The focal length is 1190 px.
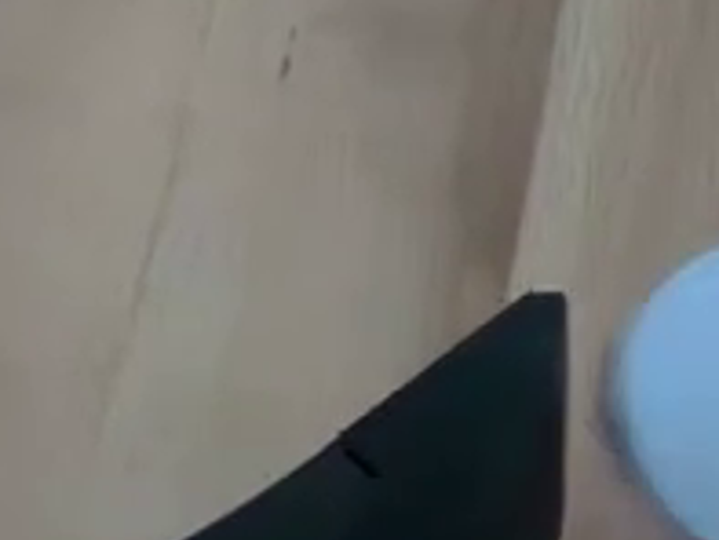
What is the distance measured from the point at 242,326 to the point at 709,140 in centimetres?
8.8

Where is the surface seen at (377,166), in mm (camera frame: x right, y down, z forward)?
(4, -19, 220)

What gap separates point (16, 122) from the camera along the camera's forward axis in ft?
0.76

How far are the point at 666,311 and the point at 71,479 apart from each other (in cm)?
13.3

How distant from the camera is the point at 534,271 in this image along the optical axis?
0.527 feet

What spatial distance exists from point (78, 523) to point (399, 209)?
7.2 cm

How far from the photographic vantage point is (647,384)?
0.09 metres

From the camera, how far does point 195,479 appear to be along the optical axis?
20.3cm

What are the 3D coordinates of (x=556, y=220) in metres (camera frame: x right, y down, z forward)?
(0.027, -0.007, 0.163)

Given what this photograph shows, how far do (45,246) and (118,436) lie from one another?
0.122ft

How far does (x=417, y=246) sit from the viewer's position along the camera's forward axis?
0.699ft

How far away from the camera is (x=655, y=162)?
0.16 metres

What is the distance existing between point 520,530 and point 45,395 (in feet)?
0.47

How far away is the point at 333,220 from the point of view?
0.22 m

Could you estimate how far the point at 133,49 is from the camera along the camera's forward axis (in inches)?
9.22

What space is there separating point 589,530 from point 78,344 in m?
0.10

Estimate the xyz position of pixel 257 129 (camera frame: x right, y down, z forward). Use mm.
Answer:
(-18, -26, 225)

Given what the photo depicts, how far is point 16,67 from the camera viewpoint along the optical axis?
236 millimetres
